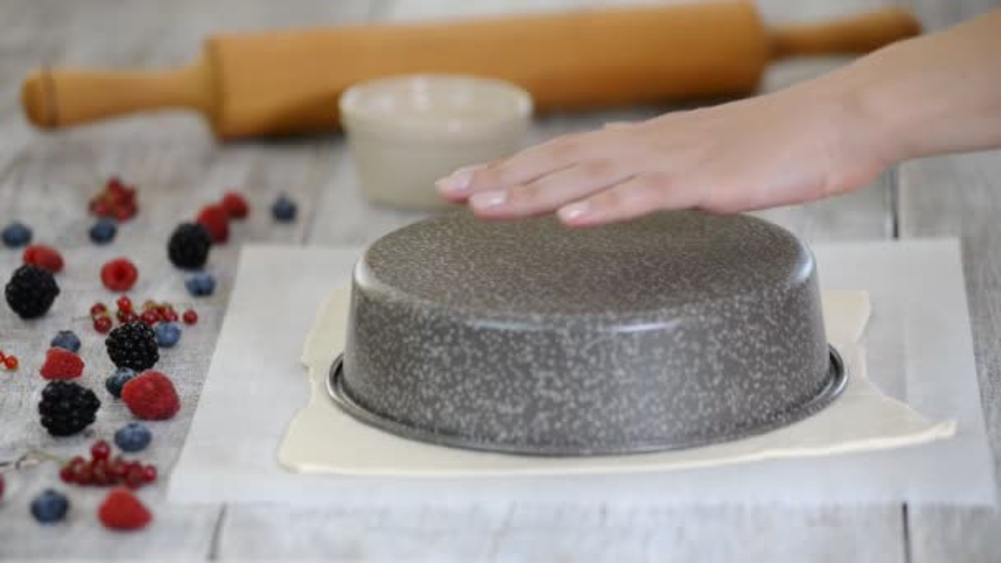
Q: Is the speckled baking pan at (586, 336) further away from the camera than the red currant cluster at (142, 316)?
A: no
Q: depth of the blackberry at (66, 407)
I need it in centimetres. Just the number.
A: 112.8
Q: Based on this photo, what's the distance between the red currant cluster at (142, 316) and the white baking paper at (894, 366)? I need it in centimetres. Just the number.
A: 36.6
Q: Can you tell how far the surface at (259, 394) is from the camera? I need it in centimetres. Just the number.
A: 118.1
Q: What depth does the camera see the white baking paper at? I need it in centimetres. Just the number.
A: 120.0
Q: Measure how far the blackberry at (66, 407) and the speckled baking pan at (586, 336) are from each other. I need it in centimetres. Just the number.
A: 23.2
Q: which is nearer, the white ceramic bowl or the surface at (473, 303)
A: surface at (473, 303)
